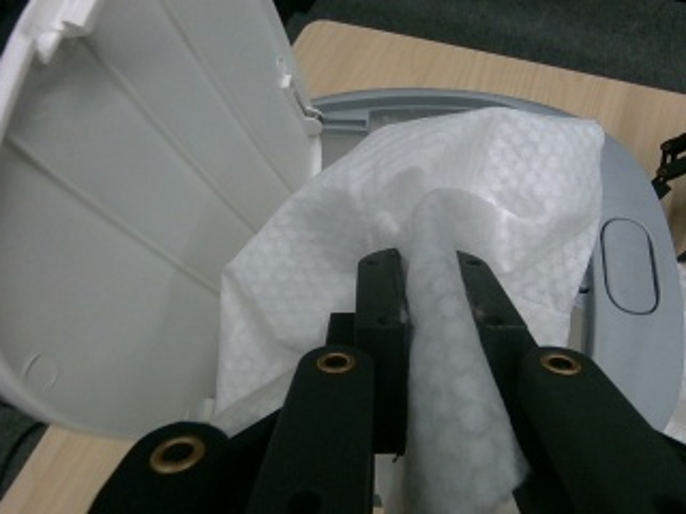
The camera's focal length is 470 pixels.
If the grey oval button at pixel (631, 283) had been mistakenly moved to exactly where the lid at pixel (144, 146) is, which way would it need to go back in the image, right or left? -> right
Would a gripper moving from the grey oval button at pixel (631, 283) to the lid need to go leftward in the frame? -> yes
